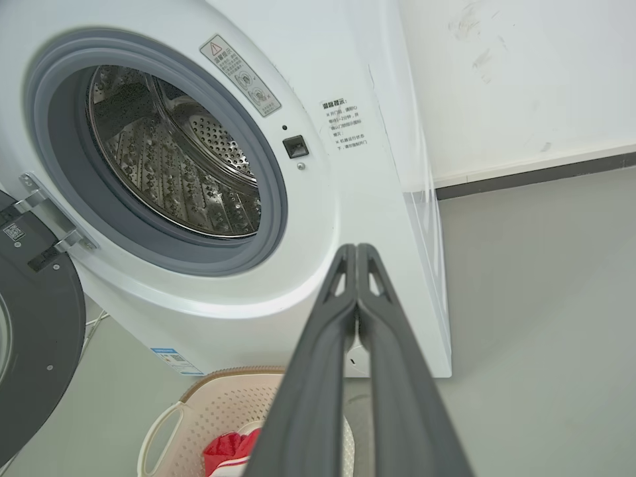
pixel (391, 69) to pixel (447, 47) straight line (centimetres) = 48.0
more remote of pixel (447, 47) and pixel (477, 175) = pixel (477, 175)
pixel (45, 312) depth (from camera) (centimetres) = 51.7
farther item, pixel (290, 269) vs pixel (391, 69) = pixel (290, 269)
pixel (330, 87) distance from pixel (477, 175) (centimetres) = 77.5
